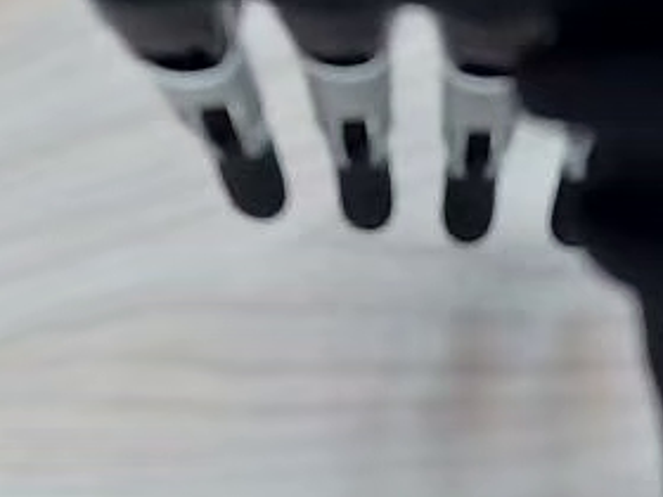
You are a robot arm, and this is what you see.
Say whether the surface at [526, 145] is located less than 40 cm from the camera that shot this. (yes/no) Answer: yes
